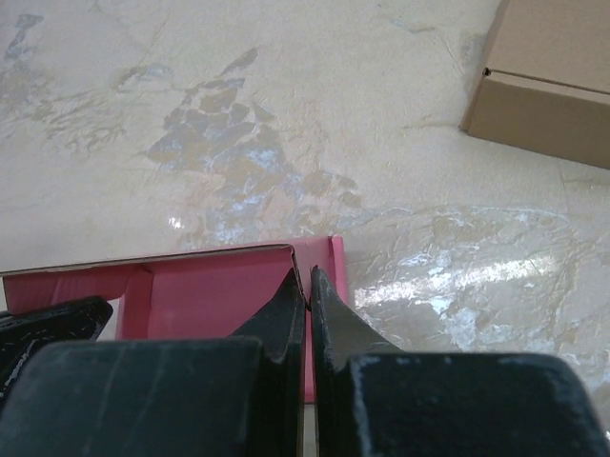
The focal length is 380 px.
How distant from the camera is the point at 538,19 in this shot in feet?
0.608

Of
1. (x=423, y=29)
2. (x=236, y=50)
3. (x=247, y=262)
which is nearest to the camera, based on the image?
(x=247, y=262)

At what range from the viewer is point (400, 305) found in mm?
205

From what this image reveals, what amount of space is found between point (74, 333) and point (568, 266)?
24.8 cm

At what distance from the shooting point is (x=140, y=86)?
299 mm

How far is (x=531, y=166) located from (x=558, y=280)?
6.7 centimetres

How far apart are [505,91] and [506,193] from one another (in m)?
0.058

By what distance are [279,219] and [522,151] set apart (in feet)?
0.494

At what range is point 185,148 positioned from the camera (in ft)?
0.883

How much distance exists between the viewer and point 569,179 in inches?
8.20

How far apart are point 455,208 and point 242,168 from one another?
0.453 feet

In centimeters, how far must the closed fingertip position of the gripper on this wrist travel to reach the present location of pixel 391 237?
8.5

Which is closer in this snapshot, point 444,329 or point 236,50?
point 444,329

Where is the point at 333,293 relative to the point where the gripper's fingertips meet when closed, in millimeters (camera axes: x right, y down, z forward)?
(8, 0, -33)

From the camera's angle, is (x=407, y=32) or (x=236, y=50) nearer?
(x=407, y=32)

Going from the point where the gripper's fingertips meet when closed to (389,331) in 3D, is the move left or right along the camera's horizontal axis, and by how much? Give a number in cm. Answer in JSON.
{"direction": "right", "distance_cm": 4.3}

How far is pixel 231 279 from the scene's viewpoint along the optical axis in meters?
0.230

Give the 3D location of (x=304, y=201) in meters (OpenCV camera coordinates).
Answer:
(-0.005, -0.021, 0.237)

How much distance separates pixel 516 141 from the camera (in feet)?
0.704

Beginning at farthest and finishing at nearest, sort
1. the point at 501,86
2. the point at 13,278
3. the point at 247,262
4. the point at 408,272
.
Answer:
the point at 247,262 > the point at 408,272 > the point at 501,86 > the point at 13,278

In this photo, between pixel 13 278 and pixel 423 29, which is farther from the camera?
pixel 423 29

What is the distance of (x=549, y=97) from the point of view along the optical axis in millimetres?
175

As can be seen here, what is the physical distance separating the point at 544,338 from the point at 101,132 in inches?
12.91

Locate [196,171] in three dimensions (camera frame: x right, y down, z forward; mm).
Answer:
(-80, -43, 260)

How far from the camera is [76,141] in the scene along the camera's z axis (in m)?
0.293

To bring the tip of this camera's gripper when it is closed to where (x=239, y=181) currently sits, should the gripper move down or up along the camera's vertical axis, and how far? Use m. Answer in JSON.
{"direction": "up", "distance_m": 0.053}

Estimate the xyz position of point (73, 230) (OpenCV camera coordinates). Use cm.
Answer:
(-17.1, -0.2, 26.5)
